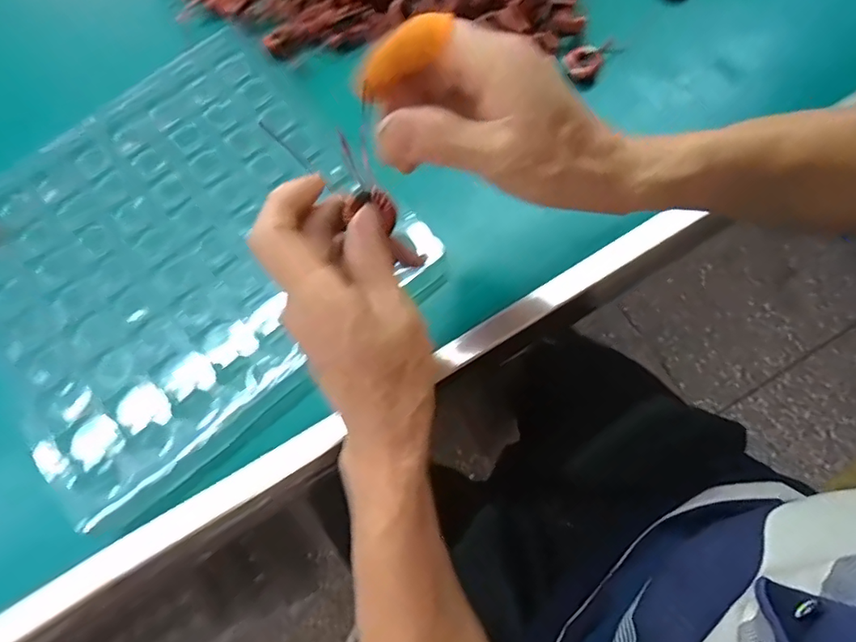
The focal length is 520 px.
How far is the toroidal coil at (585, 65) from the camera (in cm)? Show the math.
Endpoints: (561, 61), (604, 61)
Actual span: about 3.5 cm
Span in pixels = 604 - 561 = 43 px
Distance = focal length * actual span / span in pixels = 520 * 3.5 / 43 = 42.3 cm
